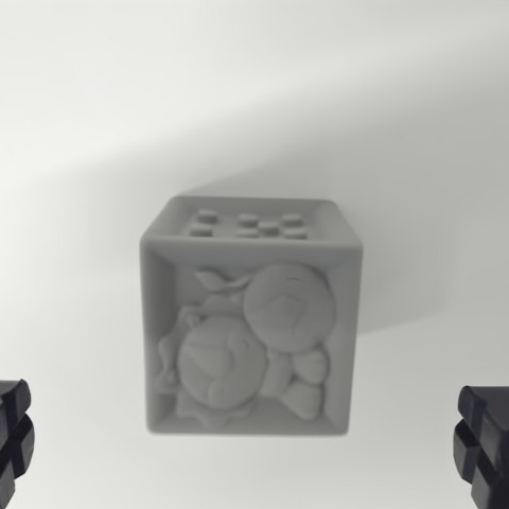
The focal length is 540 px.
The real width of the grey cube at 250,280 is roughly 5 cm.
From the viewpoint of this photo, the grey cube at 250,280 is 13 cm away.
